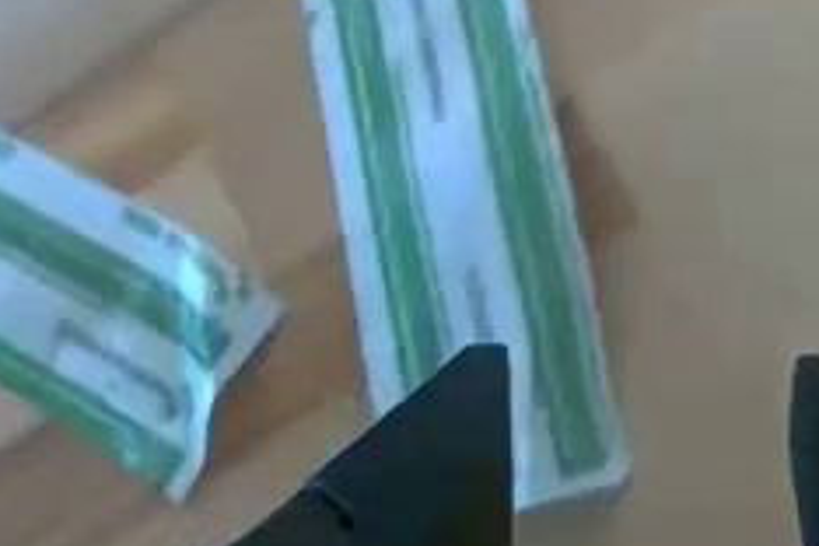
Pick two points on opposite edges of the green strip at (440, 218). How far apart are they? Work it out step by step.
True span ≈ 3.5 cm
Edge pixels: (344, 239), (573, 191)
Apparent span = √((573 - 344)² + (239 - 191)²) = 234 px
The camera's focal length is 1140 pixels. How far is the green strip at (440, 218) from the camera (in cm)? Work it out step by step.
Depth = focal length · true span / apparent span = 1140 · 3.5 / 234 = 17.1 cm
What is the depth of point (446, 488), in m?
0.08
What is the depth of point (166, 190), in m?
0.18
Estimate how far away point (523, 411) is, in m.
0.16
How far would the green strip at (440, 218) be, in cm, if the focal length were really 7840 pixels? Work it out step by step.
Depth = focal length · true span / apparent span = 7840 · 3.5 / 234 = 117.3 cm
